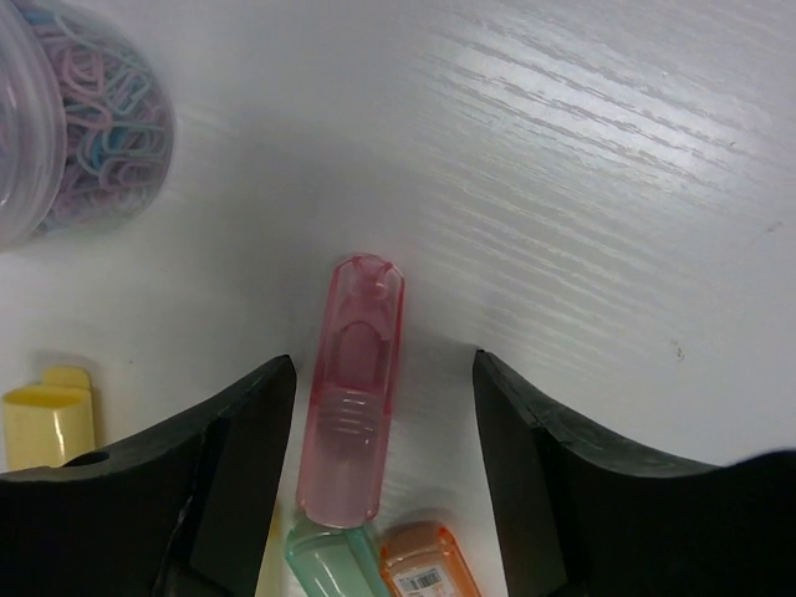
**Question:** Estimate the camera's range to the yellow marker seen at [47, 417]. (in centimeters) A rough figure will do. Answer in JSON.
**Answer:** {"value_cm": 15}

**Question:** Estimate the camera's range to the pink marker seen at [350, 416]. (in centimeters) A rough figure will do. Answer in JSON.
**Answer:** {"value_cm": 14}

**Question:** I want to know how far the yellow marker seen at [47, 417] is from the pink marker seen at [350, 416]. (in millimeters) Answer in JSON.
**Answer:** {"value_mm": 91}

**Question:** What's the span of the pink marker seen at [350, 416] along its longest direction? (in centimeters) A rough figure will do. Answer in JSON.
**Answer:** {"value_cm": 9}

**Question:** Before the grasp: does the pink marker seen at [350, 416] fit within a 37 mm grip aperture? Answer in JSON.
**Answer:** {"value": true}

